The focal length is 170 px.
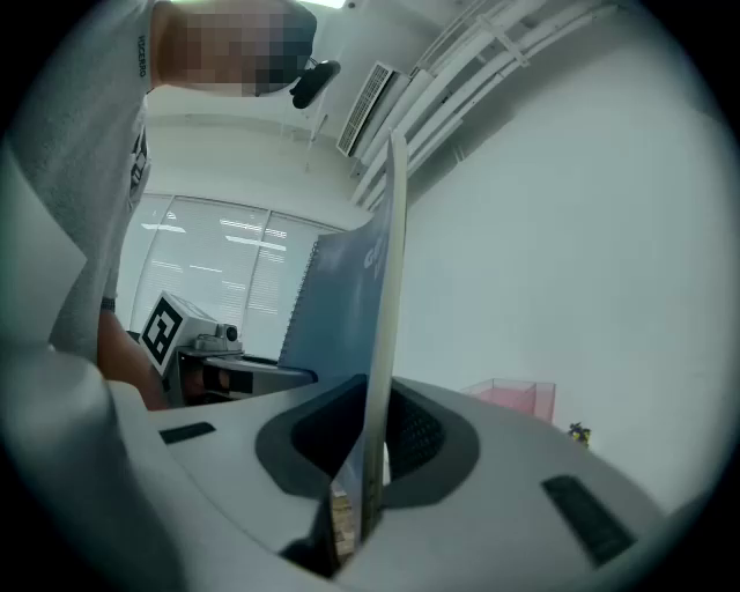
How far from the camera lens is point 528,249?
27.01 inches

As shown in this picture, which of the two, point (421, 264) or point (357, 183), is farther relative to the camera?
point (357, 183)

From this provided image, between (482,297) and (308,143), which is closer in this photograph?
(482,297)

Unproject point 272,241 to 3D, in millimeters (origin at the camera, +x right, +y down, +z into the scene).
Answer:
(-887, -472, 1409)

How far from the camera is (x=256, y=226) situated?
1367 mm

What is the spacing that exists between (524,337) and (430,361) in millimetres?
659

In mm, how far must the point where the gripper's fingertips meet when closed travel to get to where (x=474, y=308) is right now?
1045

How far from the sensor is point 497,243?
0.85 m

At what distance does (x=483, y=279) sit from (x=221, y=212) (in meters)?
2.18

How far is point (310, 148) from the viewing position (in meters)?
1.39

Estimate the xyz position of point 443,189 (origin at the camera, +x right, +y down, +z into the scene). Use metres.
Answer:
(0.611, -0.889, 1.292)

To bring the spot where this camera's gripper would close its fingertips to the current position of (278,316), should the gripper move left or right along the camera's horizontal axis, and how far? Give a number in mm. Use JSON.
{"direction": "left", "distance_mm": 775}

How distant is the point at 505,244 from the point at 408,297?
0.89m

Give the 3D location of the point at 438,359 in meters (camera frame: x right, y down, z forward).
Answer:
(0.463, 0.450, 1.116)

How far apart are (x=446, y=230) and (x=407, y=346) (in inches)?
38.88

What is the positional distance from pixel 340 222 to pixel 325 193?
38.1 cm

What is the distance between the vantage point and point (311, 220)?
157.0 cm

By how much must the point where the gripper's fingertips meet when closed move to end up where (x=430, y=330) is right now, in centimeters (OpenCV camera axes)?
(44.4, 21.6, 112.8)

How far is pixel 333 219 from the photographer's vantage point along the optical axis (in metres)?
1.71

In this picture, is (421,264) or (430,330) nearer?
(430,330)

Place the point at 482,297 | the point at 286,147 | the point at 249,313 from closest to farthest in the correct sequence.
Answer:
the point at 482,297 → the point at 249,313 → the point at 286,147

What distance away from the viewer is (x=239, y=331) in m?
1.21

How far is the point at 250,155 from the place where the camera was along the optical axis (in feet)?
4.54

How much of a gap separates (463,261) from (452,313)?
1.154 ft

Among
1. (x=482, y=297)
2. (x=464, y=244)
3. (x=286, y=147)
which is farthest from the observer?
(x=286, y=147)

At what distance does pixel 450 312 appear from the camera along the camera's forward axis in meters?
1.10

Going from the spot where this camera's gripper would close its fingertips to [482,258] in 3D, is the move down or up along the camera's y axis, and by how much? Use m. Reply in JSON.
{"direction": "up", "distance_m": 0.266}
